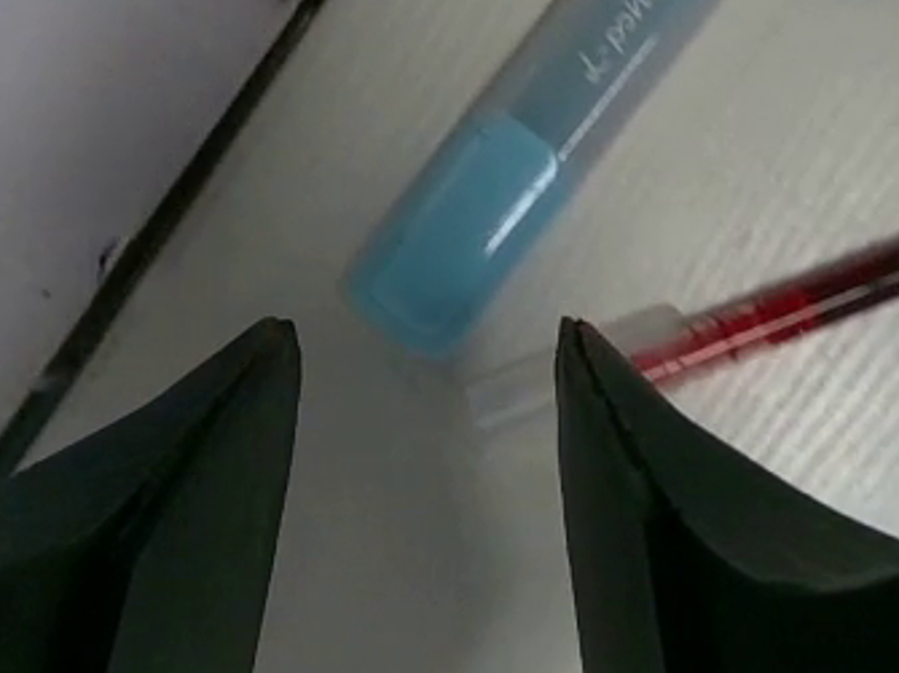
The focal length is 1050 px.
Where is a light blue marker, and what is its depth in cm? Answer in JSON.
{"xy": [508, 167], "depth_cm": 18.9}
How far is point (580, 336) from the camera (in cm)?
14.0
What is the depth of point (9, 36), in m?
0.206
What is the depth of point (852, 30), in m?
0.202
